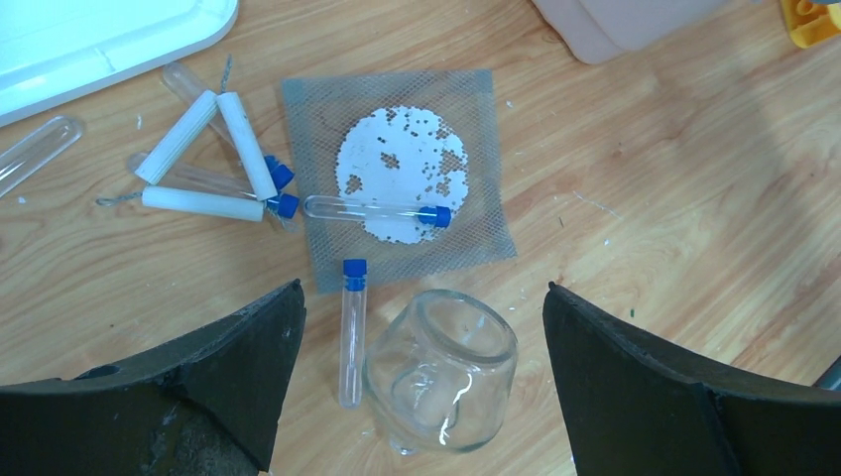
[request] Is the gap between the fingertips and the tiny blue-capped tube seen at (354, 293) smaller than 20 cm?
[reply] yes
[request] How far are you from the blue cap seen at (442, 212)? Measure from the fingertips.
[reply] 11.5 cm
